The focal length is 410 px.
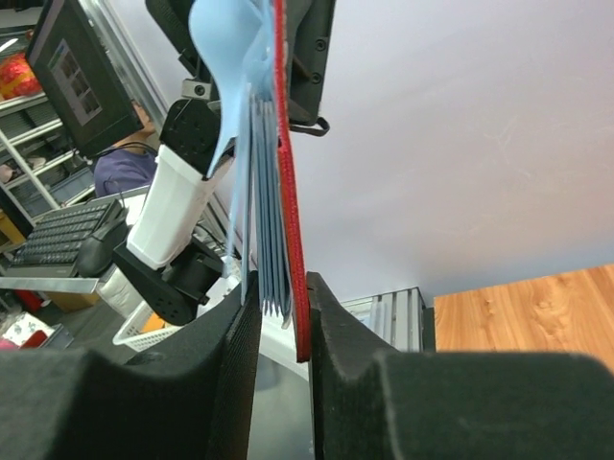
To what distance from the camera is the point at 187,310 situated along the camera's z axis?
1.623 feet

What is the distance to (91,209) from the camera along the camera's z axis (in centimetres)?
68.5

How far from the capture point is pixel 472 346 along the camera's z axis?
24.60 inches

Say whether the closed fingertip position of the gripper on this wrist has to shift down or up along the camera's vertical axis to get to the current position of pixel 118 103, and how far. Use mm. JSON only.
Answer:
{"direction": "up", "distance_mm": 194}

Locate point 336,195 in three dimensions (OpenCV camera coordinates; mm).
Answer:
(51, -62, 732)

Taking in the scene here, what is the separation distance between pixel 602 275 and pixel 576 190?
0.14 metres

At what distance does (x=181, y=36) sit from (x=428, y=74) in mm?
405

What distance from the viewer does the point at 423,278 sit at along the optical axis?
0.78 m

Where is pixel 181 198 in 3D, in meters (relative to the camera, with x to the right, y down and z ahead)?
(-0.122, -0.030, 0.401)

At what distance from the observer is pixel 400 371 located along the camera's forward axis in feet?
0.11

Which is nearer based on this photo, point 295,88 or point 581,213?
point 295,88

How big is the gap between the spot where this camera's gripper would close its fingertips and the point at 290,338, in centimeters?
35.1

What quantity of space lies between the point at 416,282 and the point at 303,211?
0.25 metres

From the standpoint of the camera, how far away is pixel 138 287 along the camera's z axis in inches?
19.69

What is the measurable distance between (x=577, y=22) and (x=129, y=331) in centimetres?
99.8

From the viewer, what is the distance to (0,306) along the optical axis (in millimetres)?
3974

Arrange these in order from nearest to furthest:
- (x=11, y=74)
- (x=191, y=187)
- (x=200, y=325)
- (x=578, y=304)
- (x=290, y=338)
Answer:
(x=200, y=325) < (x=191, y=187) < (x=290, y=338) < (x=578, y=304) < (x=11, y=74)

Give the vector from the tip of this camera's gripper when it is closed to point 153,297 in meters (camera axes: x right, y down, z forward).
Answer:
(-0.178, 0.063, 0.349)

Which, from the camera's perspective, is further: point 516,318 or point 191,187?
point 516,318

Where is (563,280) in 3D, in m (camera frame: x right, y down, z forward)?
(0.408, 0.080, 0.658)

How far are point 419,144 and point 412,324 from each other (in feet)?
1.01

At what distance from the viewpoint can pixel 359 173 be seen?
70.2 cm

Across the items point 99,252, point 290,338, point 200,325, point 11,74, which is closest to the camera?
point 200,325

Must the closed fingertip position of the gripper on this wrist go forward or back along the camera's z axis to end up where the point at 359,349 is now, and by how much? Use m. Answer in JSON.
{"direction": "back", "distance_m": 0.069}

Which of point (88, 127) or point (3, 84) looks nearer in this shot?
point (88, 127)

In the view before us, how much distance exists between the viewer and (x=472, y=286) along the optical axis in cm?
76.2

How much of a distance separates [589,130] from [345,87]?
35.8 centimetres
